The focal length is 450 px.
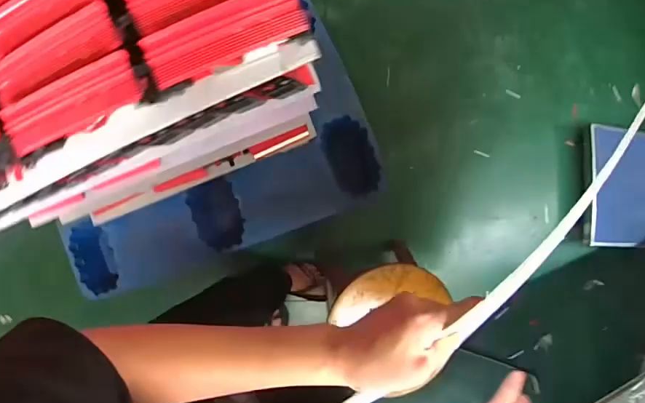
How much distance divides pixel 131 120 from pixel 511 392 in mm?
659

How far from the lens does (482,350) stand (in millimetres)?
1548

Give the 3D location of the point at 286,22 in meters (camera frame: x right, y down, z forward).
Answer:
(-0.029, -0.181, 0.430)

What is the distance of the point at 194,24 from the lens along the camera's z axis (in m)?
0.419

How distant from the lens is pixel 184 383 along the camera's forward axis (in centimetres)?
33.5

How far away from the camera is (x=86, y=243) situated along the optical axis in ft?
4.111

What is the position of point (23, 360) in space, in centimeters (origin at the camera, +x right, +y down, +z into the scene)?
(-17.2, 9.8, 21.0)

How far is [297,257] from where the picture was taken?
4.384ft

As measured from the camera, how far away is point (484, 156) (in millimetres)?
1525

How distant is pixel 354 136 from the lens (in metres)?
1.305

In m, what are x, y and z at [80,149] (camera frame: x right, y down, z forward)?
(-0.337, -0.076, 0.562)

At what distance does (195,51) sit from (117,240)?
1014 millimetres

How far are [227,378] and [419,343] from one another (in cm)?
16.5

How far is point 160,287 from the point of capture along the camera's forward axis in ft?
4.105

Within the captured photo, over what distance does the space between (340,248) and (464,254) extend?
1.713 feet

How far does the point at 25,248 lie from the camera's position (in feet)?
4.618

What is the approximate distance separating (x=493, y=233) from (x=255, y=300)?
3.051 feet
